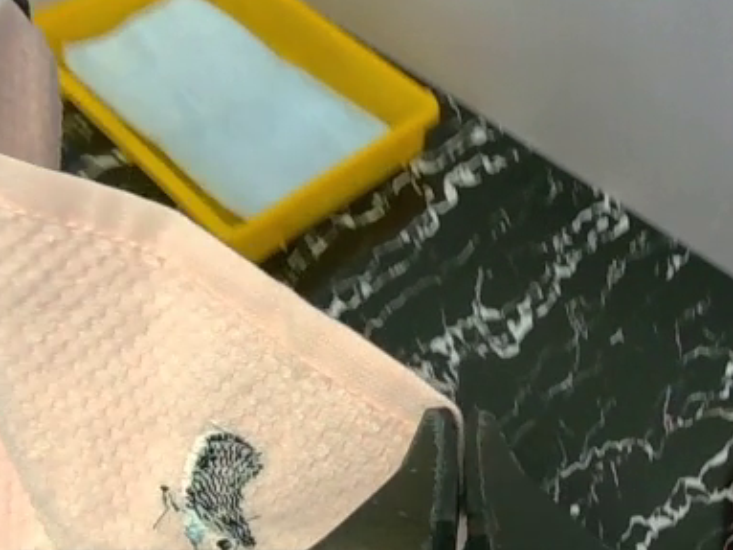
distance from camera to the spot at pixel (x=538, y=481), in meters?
Approximately 0.555 m.

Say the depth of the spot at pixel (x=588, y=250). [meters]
Approximately 0.686 m.

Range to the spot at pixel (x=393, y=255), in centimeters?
Approximately 69.2 cm.

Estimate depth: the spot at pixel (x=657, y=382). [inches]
Approximately 23.6 in.

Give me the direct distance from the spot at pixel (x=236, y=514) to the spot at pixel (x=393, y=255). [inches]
Approximately 20.6 in.

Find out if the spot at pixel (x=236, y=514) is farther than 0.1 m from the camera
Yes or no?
Yes.

